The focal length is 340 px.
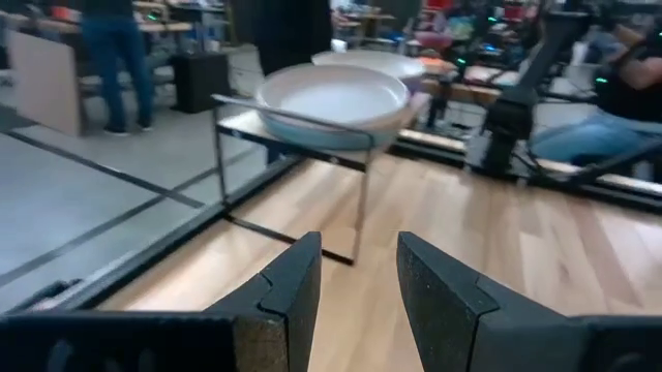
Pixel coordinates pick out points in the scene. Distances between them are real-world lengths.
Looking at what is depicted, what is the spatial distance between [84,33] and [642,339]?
347.7cm

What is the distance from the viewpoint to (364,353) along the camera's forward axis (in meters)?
0.32

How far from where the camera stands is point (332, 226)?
0.50 m

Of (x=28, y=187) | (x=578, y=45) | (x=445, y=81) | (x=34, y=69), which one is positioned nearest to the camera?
(x=578, y=45)

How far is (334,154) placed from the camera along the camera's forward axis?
1.181 feet

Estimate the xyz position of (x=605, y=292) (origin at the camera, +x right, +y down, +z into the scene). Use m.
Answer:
(0.344, 0.132, 0.419)

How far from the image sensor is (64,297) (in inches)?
12.87

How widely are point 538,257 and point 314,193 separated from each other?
35.1 centimetres

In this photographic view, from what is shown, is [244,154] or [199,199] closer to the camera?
[199,199]

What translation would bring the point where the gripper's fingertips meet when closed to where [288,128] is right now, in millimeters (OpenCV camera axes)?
(-59, -84, 255)

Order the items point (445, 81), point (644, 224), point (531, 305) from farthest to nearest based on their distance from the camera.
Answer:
point (445, 81), point (644, 224), point (531, 305)

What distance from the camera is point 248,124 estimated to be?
41.9cm

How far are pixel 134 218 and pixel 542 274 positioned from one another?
6.676 ft

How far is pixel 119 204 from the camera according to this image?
2018 mm

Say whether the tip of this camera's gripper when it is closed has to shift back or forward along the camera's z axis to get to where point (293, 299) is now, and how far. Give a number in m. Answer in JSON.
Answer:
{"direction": "back", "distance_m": 0.046}

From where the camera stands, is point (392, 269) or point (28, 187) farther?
point (28, 187)

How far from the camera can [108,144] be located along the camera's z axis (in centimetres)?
274.2

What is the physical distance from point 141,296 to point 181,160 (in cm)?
247.4

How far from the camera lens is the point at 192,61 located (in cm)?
330.3

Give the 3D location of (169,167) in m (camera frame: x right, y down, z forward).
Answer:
(-1.219, -0.156, 2.481)

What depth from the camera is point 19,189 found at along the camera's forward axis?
2057 mm

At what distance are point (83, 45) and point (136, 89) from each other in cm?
47.2

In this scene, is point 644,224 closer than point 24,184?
Yes

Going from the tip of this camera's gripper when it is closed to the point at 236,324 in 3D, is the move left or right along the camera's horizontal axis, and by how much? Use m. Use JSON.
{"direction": "left", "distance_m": 0.020}

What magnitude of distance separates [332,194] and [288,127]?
0.777 ft

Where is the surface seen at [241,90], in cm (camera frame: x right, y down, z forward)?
(-102.4, -110.1, 373.8)

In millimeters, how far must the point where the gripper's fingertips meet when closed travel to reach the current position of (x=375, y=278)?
316
